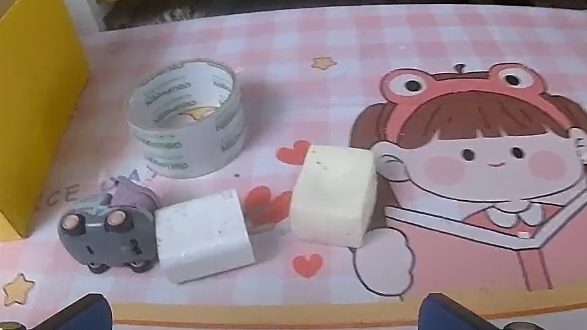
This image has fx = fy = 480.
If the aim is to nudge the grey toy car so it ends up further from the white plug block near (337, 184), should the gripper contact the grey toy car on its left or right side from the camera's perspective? Right
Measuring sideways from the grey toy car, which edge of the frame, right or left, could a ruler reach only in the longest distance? Right
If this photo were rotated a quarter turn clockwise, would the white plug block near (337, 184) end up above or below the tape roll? Below
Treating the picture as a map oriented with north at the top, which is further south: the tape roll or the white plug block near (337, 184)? The white plug block
